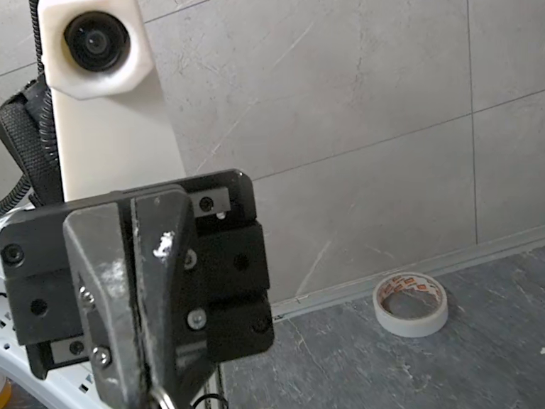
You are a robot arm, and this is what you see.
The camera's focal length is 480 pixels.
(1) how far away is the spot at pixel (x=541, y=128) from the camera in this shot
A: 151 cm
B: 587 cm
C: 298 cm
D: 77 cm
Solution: D
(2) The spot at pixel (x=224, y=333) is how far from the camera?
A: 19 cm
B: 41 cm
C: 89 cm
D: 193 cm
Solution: A
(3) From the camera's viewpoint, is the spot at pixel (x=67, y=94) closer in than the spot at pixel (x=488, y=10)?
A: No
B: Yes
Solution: B
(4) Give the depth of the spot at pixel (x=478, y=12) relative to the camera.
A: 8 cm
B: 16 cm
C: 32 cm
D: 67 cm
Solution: D
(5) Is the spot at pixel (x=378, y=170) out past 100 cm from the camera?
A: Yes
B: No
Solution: B
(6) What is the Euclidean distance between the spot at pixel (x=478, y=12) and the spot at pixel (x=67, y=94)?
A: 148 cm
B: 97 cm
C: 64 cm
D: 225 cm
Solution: C
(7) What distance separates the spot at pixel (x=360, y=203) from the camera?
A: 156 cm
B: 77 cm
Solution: B
